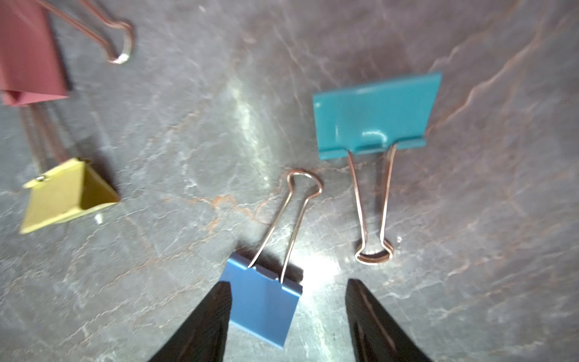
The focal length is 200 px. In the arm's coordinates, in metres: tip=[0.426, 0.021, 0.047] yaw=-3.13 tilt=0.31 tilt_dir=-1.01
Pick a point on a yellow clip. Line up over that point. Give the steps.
Yellow clip: pixel (71, 192)
Spot straight below the gripper: (296, 249)
Offset right in the image ≈ -0.136 m
Offset up in the image ≈ 0.035 m
Image right, in the arm's axes = (cos(yaw), sin(yaw)) = (cos(-3.13), sin(-3.13)) = (-1.000, -0.012)
Image up, in the arm's axes = (-sin(yaw), cos(yaw)) = (0.012, -1.000)
Move = offset right × image right + offset up × image up = -0.136 × (-1.000, -0.012) + 0.035 × (0.012, -1.000) = (0.136, -0.033) m
Goal = tip + move = (0.426, 0.021) + (0.136, -0.033) = (0.562, -0.012) m
Distance to move = √(0.136² + (-0.033)²) = 0.140 m
Lined up already (within 0.02 m)? 0.140 ≥ 0.02, so no
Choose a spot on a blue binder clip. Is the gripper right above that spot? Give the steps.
Blue binder clip: pixel (266, 297)
Spot straight below the gripper: (296, 249)
Offset right in the image ≈ -0.017 m
Offset up in the image ≈ -0.024 m
Image right, in the arm's axes = (cos(yaw), sin(yaw)) = (cos(-3.13), sin(-3.13)) = (-1.000, -0.012)
Image up, in the arm's axes = (-sin(yaw), cos(yaw)) = (0.012, -1.000)
Move = offset right × image right + offset up × image up = -0.017 × (-1.000, -0.012) + (-0.024) × (0.012, -1.000) = (0.017, 0.024) m
Goal = tip + move = (0.426, 0.021) + (0.017, 0.024) = (0.443, 0.045) m
Distance to move = √(0.017² + 0.024²) = 0.029 m
Lined up (within 0.02 m)? 0.029 ≥ 0.02, so no
